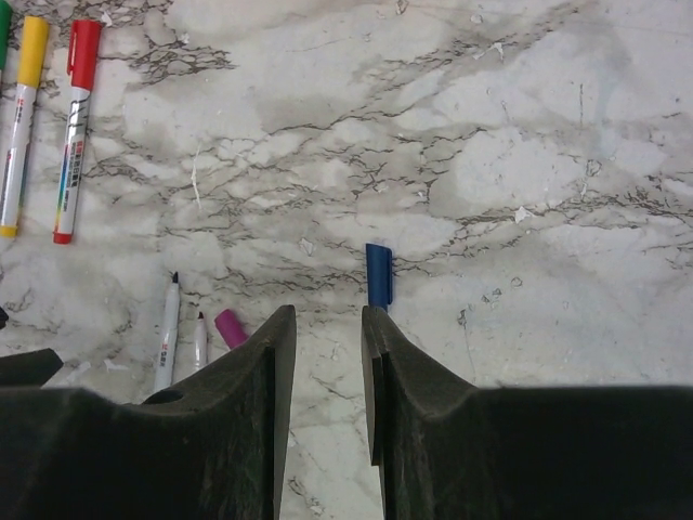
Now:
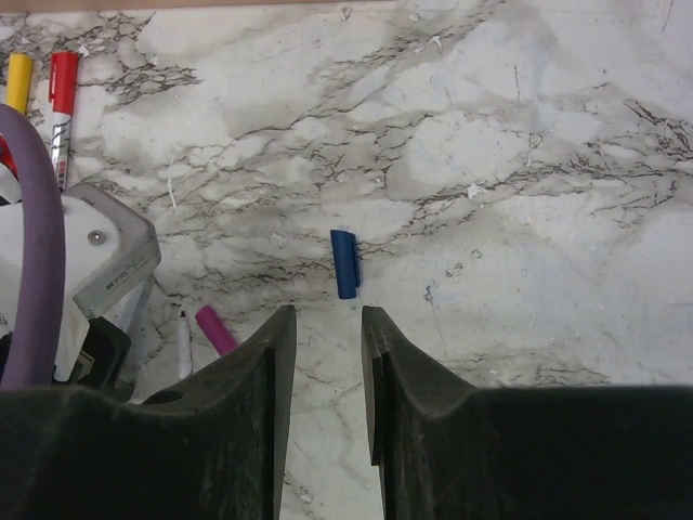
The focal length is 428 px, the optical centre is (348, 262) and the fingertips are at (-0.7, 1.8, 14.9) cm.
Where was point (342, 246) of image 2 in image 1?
[377, 260]
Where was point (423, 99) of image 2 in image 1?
[478, 110]
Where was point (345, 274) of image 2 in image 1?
[378, 290]
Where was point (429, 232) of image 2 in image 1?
[469, 254]
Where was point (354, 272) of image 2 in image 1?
[387, 288]
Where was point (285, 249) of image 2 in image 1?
[314, 257]
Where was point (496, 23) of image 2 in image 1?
[565, 34]
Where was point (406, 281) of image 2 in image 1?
[440, 302]
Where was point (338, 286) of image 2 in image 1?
[368, 301]
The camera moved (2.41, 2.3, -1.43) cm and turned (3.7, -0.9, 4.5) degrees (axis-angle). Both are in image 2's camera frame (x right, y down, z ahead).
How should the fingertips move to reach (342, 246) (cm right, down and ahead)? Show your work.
In image 1: (377, 260)
Lens distortion: small
Corrected for the turn = (377, 260) rotated by (-3.7, 0.9, -4.5) degrees = (385, 285)
Parallax in x = 385 - 342 = 43 px
Pixels from centre = 385 - 348 = 37 px
Depth = (focal length · move right - pixels from centre · move ahead) / parallax = (428 · 2.41 - 37 · (-1.43)) / 43 = (1031.48 - (-52.91)) / 43 = 1084.39 / 43 = 25.2 cm
Right of the camera = (x - centre x) · depth / focal length = (342 - 348) · 25.2 / 428 = -0.4 cm
Down from the camera = (y - centre y) · depth / focal length = (246 - 262) · 25.2 / 428 = -0.9 cm
From the fingertips = (right, down, depth) - fingertips = (-0.4, -0.9, 25.2) - (-0.7, 1.8, 14.9) = (0.3, -2.7, 10.3) cm
If I closed now, would that point be between the fingertips? no
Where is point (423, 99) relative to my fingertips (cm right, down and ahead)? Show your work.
In image 1: (478, 110)
Lens distortion: small
Corrected for the turn = (478, 110) rotated by (-3.7, 0.9, -4.5) degrees = (471, 130)
Parallax in x = 471 - 423 = 48 px
Pixels from centre = 471 - 348 = 123 px
Depth = (focal length · move right - pixels from centre · move ahead) / parallax = (428 · 2.41 - 123 · (-1.43)) / 48 = (1031.48 - (-175.89)) / 48 = 1207.37 / 48 = 25.2 cm
Right of the camera = (x - centre x) · depth / focal length = (423 - 348) · 25.2 / 428 = 4.4 cm
Down from the camera = (y - centre y) · depth / focal length = (99 - 262) · 25.2 / 428 = -9.6 cm
From the fingertips = (right, down, depth) - fingertips = (4.4, -9.6, 25.2) - (-0.7, 1.8, 14.9) = (5.1, -11.4, 10.3) cm
If I closed now, would that point be between the fingertips? no
